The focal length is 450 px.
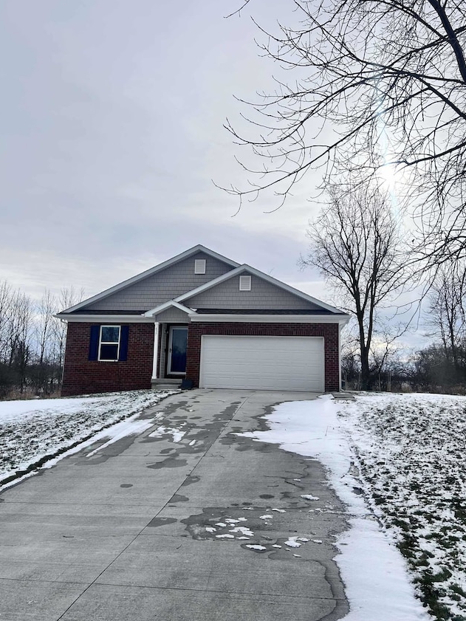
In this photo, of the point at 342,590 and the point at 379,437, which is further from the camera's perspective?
the point at 379,437

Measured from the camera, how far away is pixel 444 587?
137 inches

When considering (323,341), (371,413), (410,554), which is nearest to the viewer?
(410,554)

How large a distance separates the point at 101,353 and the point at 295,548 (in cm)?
1521

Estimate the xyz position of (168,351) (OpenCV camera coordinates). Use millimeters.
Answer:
(-2682, 1727, 18644)

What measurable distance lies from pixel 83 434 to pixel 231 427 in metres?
3.10

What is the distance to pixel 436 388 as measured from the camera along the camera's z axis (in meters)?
33.4

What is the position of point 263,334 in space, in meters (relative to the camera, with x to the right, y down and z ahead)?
(1.14, 0.92, 16.86)

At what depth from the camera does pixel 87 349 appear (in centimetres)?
1831

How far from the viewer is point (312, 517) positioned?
508cm

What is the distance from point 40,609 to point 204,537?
5.64 feet

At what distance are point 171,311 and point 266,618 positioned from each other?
15.0 metres

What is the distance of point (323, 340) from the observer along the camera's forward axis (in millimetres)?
16661

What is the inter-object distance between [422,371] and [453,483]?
31.4 metres

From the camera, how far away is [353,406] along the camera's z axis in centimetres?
1244

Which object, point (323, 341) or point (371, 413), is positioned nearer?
point (371, 413)

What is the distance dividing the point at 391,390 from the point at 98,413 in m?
28.8

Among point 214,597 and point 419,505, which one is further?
point 419,505

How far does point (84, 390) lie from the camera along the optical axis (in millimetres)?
18192

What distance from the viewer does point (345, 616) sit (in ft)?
10.2

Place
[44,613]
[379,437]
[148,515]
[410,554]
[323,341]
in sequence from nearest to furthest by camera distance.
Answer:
[44,613], [410,554], [148,515], [379,437], [323,341]

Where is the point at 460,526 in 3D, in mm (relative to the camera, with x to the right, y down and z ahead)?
(2364, 2242, 4647)

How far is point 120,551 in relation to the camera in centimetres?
425
